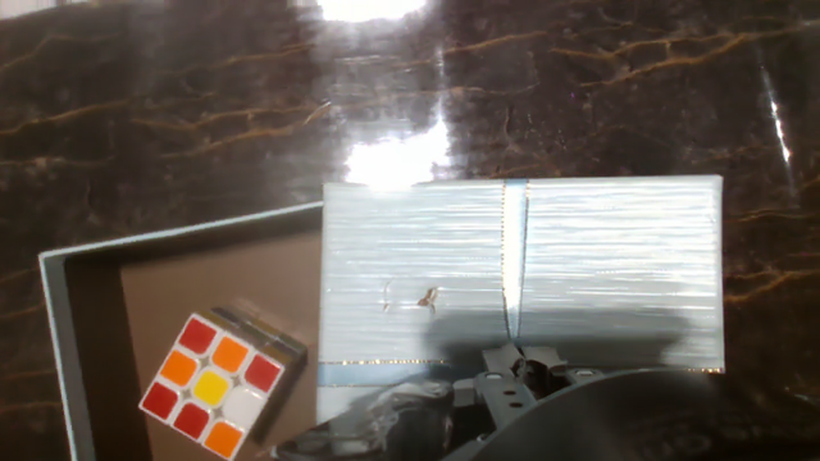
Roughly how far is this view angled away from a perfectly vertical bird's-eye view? 2 deg
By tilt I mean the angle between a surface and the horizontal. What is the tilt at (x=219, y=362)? 1 deg
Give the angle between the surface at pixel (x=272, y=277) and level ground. 1 deg
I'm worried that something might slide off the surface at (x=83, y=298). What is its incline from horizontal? 90 deg
